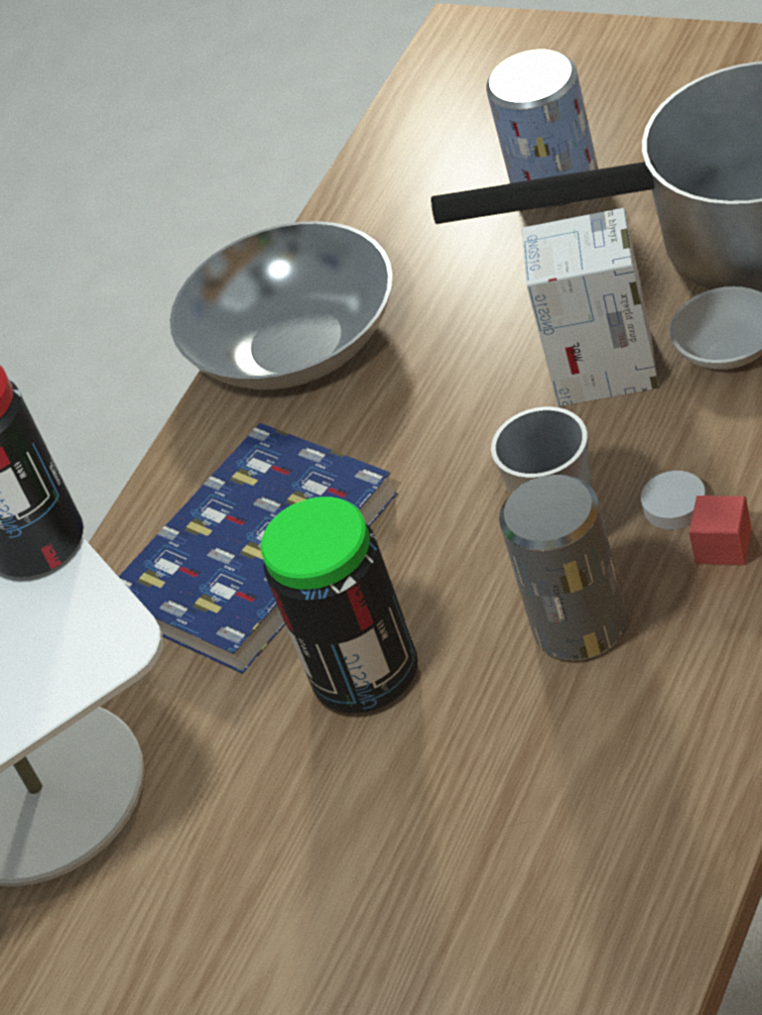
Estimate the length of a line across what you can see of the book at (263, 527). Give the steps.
Physical size ≈ 19.0 cm
Edges: (168, 639), (331, 450)
Apparent size = sqrt((331 - 168)^2 + (639 - 450)^2) = 250 px
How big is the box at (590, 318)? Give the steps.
Physical size ≈ 13.9 cm
Edges: (569, 218), (607, 397)
Apparent size = sqrt((607 - 569)^2 + (397 - 218)^2) = 183 px
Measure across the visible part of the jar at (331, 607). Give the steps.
Physical size ≈ 7.5 cm
Edges: (286, 626), (391, 584)
Apparent size = sqrt((391 - 286)^2 + (626 - 584)^2) = 113 px
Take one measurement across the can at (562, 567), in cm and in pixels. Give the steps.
Physical size ≈ 6.5 cm
Edges: (516, 579), (611, 555)
Apparent size = sqrt((611 - 516)^2 + (579 - 555)^2) = 98 px
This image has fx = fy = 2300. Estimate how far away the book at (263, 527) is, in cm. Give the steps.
Distance = focal length * physical size / apparent size = 2300 * 19.0 / 250 = 174.8 cm
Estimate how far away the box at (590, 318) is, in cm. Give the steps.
Distance = focal length * physical size / apparent size = 2300 * 13.9 / 183 = 174.7 cm
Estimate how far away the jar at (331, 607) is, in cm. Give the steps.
Distance = focal length * physical size / apparent size = 2300 * 7.5 / 113 = 152.7 cm
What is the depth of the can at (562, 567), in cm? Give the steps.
Distance = focal length * physical size / apparent size = 2300 * 6.5 / 98 = 152.6 cm
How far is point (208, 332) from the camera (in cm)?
185.9
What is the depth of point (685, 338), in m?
1.737
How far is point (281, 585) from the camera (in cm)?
149.5
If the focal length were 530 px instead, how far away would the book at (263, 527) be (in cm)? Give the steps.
Distance = focal length * physical size / apparent size = 530 * 19.0 / 250 = 40.3 cm
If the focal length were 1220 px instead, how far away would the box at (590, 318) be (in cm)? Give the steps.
Distance = focal length * physical size / apparent size = 1220 * 13.9 / 183 = 92.7 cm
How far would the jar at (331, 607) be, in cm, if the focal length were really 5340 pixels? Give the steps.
Distance = focal length * physical size / apparent size = 5340 * 7.5 / 113 = 354.4 cm
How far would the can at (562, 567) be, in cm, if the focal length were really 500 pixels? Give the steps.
Distance = focal length * physical size / apparent size = 500 * 6.5 / 98 = 33.2 cm
